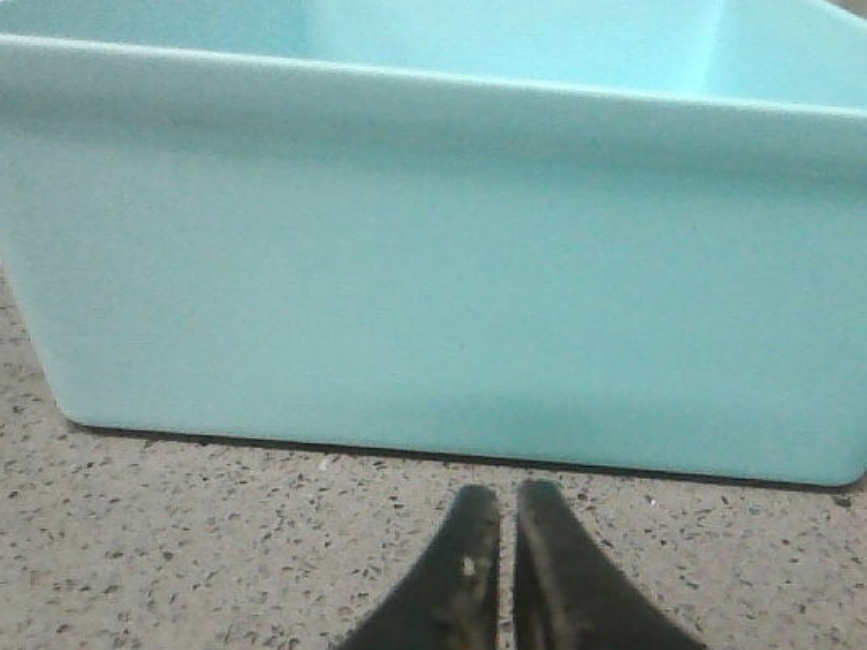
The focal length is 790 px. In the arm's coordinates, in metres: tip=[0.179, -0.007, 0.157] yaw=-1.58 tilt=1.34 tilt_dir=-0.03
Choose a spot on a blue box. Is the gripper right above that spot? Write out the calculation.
Blue box: at (471, 270)
Spot straight below the gripper: below the image
Gap right in the image: about -0.009 m
Gap up in the image: about 0.084 m
Image right, in the arm's axes = (cos(yaw), sin(yaw)) = (cos(-1.58), sin(-1.58)) = (-0.009, -1.000)
Image up, in the arm's axes = (-sin(yaw), cos(yaw)) = (1.000, -0.009)
Move = gap right * image right + gap up * image up = -0.009 * (-0.009, -1.000) + 0.084 * (1.000, -0.009) = (0.084, 0.008) m
Target = tip + move = (0.179, -0.007) + (0.084, 0.008) = (0.263, 0.001) m
Length of the move = sqrt(0.084^2 + 0.008^2) = 0.084 m
Lined up (within 0.02 m)? 0.084 >= 0.02, so no
